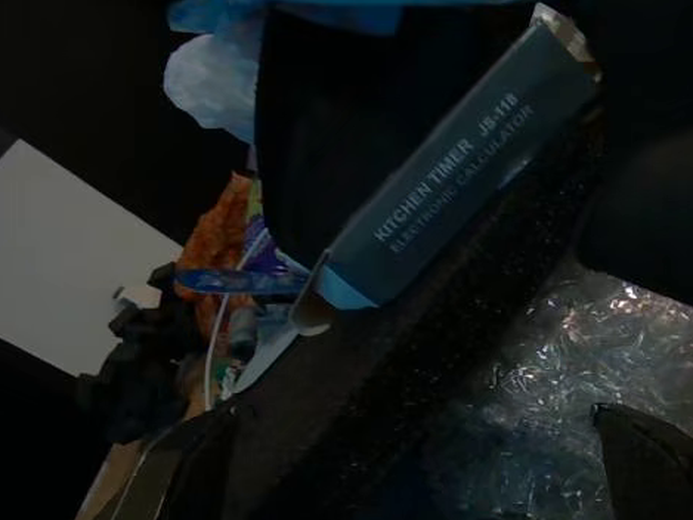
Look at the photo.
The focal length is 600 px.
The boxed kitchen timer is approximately 2.1 cm in width.
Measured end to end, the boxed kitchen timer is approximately 9.4 cm.
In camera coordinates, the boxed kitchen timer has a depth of 15.3 cm.
